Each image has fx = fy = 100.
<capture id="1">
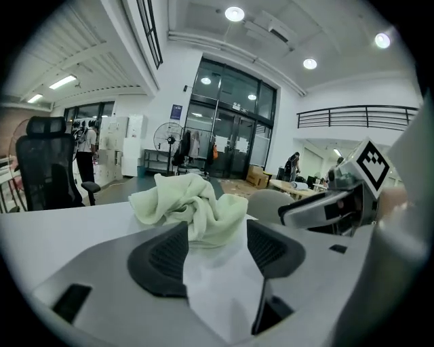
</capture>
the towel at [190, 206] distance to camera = 0.17 m
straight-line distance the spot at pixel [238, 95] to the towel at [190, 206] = 4.28 m
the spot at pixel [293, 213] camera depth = 0.12 m
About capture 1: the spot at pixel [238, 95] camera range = 3.21 m
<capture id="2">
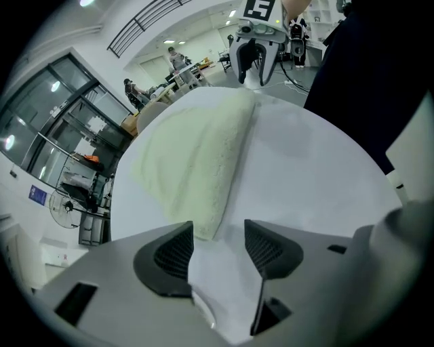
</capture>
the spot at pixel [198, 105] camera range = 0.31 m
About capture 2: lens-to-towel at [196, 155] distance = 0.20 m
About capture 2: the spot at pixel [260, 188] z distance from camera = 0.13 m
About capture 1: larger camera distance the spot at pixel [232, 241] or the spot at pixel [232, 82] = The spot at pixel [232, 82]
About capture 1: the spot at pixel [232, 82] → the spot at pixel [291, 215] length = 4.49 m
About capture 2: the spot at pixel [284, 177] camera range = 0.13 m
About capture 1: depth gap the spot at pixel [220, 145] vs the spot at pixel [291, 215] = 3.29 m
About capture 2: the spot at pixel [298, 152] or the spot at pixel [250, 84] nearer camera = The spot at pixel [298, 152]
